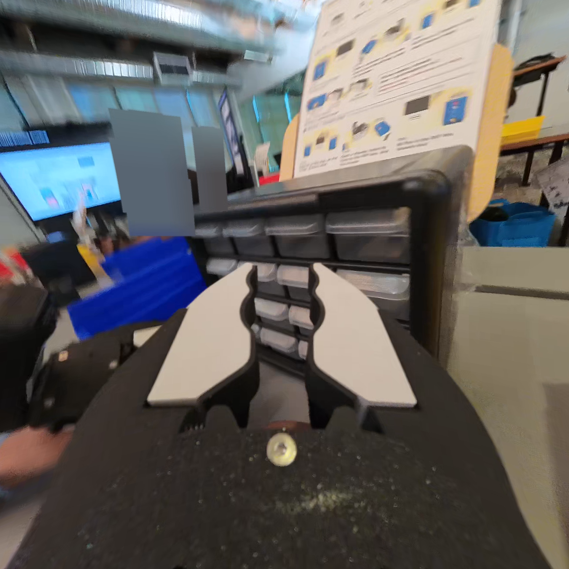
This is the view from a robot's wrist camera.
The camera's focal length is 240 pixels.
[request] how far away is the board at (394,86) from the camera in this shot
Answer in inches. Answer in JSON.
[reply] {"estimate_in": 14.1}
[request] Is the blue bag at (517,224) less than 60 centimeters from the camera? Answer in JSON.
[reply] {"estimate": false}
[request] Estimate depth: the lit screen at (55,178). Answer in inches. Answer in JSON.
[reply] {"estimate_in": 113.3}
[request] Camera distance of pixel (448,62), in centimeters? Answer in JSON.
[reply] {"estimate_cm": 31.8}
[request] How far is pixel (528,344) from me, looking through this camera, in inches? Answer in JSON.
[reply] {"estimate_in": 10.3}
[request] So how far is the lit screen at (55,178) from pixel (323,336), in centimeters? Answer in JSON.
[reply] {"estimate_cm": 414.4}
